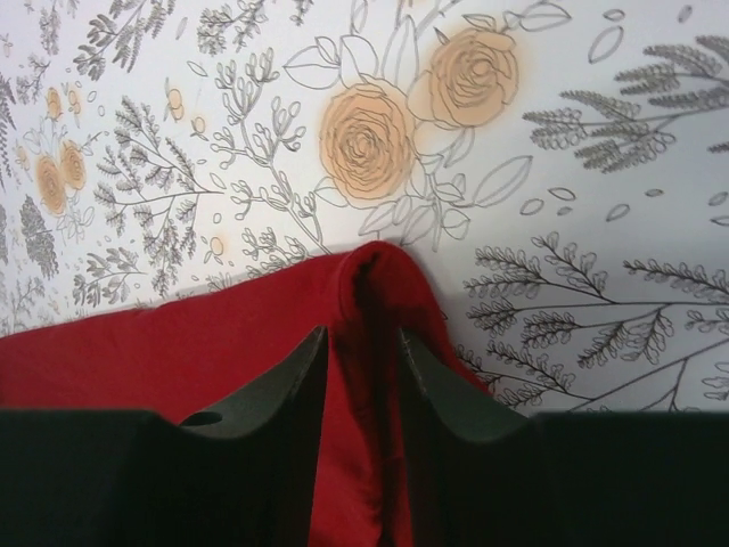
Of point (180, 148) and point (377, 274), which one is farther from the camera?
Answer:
point (180, 148)
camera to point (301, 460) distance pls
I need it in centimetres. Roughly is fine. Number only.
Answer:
9
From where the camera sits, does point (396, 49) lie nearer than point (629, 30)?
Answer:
no
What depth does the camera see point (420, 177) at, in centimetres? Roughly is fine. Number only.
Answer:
14
